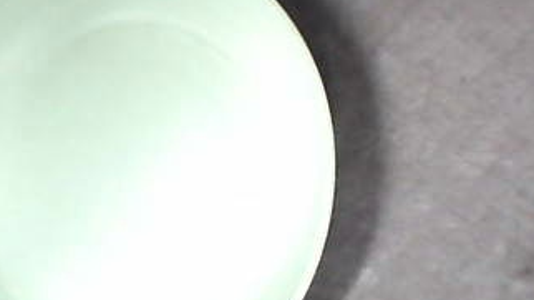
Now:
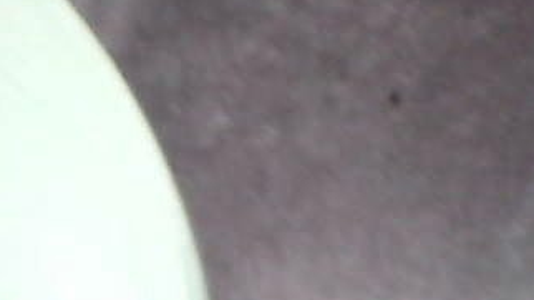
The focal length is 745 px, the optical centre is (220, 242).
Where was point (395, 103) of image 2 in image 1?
out of view
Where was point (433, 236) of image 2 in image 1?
out of view
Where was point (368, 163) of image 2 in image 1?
out of view
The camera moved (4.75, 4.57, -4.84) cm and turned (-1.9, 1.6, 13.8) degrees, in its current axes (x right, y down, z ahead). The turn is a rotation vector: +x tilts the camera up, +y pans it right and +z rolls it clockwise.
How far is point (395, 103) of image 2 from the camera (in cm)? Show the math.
Match in image 1: out of view, so can't triangulate
Estimated depth ≈ 30.5 cm
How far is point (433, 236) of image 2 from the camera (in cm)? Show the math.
Match in image 1: out of view, so can't triangulate
Estimated depth ≈ 30.3 cm
